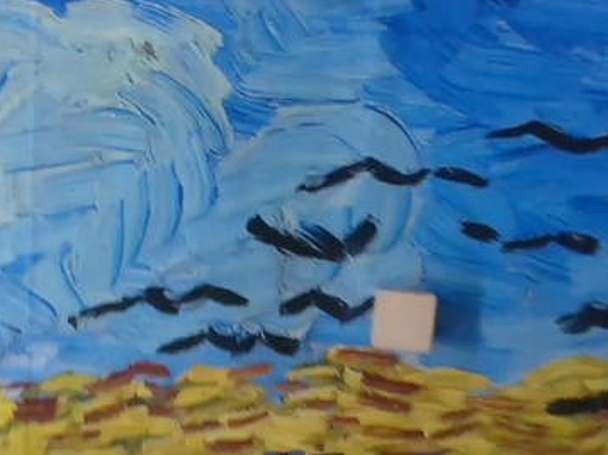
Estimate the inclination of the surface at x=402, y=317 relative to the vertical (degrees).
80

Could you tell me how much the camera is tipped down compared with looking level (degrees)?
87

